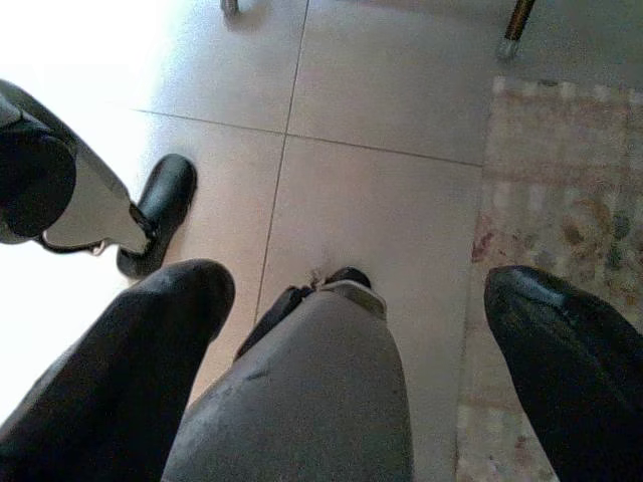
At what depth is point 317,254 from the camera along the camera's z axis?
0.601 m

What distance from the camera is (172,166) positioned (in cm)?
59.5

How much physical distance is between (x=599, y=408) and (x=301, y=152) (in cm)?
56.4

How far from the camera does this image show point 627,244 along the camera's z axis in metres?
0.587

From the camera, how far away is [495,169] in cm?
59.7

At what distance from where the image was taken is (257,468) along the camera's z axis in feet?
0.295

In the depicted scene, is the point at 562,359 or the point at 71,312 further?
the point at 71,312

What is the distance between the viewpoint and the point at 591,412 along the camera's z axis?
2.57 inches

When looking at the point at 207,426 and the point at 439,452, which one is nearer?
the point at 207,426

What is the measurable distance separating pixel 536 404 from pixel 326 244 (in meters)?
0.523

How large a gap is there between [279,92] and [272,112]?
1.24 inches

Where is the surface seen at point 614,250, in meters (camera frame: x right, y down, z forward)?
(0.424, 0.020, 0.588)

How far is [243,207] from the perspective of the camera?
60.4 cm

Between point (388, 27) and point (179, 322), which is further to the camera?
point (388, 27)

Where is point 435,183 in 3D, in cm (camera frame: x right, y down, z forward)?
(16.7, -7.8, 59.9)

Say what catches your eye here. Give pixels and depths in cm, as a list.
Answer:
- tiled floor (382, 121): 59.9 cm

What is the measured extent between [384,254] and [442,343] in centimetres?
15.8

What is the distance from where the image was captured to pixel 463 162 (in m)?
0.598
